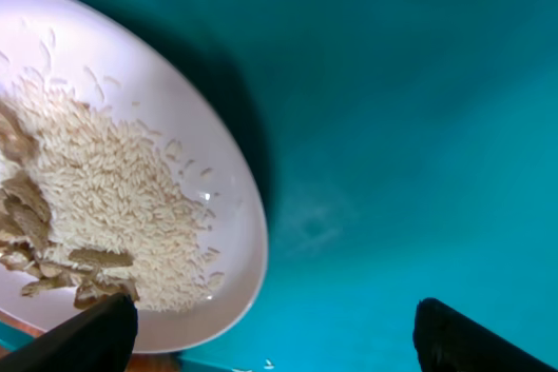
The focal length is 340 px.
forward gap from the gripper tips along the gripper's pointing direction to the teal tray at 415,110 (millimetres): 55
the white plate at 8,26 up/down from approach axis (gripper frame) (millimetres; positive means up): 72
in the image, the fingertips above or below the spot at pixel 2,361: above
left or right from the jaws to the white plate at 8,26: left
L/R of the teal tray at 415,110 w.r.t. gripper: right
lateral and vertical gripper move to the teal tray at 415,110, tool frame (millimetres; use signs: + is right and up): 52, 44
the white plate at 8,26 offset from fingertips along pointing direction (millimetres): 65
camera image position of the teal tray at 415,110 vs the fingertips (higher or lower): higher
